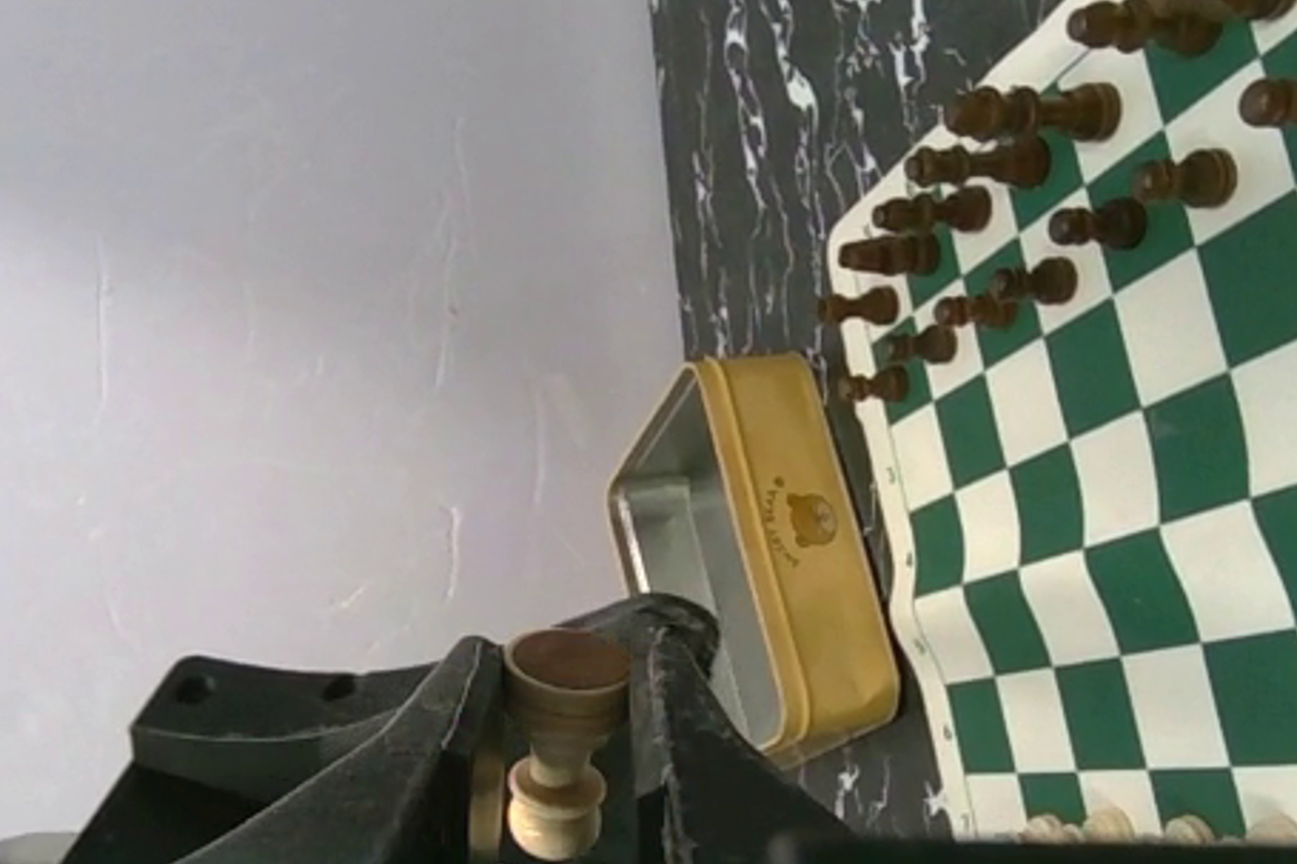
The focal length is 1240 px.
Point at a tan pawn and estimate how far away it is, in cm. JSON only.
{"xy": [565, 665], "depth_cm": 14.3}
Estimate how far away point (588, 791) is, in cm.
14.6
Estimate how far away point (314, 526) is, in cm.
72.0
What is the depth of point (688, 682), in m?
0.12
